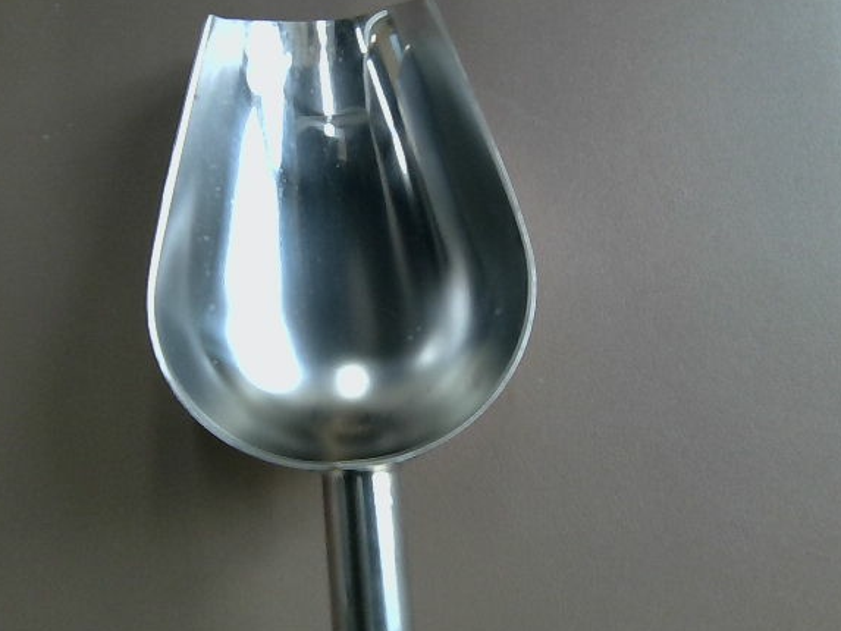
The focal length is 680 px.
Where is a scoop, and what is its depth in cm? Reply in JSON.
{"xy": [342, 276], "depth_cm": 18.1}
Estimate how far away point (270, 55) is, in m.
0.196
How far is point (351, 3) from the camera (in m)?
0.227
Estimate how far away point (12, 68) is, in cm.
22.5
